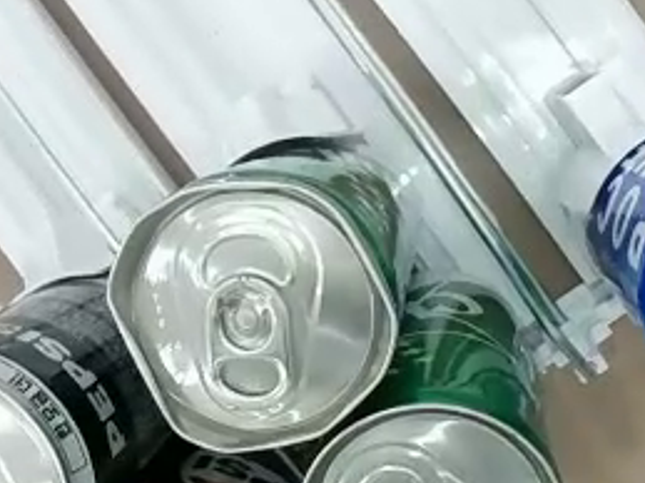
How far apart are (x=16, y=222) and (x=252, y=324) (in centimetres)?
17.8

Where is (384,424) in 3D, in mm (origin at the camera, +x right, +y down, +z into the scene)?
(11, 33, 160)

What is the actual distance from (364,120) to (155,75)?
7.1 centimetres

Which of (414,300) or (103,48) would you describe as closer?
(414,300)

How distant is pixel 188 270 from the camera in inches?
6.31

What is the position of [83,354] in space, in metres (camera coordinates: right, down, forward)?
(-0.053, 0.024, 0.192)

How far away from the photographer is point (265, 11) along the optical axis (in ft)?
0.93

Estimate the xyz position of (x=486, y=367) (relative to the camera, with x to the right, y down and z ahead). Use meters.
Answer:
(0.035, 0.026, 0.187)

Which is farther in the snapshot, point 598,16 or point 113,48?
point 113,48

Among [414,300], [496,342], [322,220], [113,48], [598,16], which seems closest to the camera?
[322,220]

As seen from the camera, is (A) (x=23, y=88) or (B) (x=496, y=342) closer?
(B) (x=496, y=342)

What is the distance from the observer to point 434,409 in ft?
0.52

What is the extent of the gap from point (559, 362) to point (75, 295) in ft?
0.53

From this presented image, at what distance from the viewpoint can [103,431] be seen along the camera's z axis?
7.09 inches

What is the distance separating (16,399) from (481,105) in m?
0.17

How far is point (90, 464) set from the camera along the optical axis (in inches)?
6.82

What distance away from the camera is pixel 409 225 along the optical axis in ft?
0.93

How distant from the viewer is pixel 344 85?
284 mm

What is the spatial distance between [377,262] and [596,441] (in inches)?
7.10

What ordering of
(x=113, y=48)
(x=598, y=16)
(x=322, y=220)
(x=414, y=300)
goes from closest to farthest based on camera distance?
(x=322, y=220)
(x=414, y=300)
(x=598, y=16)
(x=113, y=48)

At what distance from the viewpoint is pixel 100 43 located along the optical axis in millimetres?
294

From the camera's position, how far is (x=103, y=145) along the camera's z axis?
0.30 m

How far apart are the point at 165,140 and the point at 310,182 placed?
0.475 feet
